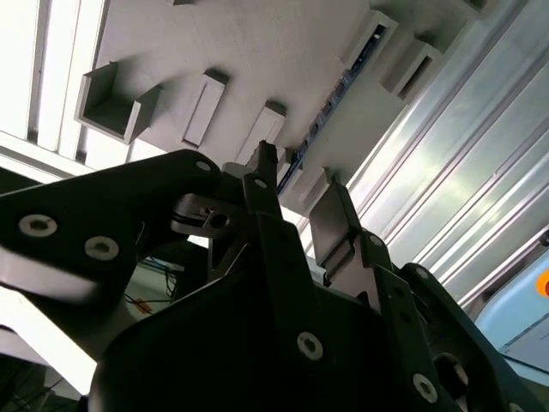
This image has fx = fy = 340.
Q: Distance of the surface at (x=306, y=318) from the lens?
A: About 2.8 inches.
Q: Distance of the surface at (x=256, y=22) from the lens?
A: About 8.6 inches.
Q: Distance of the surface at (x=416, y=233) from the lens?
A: About 12.2 inches.
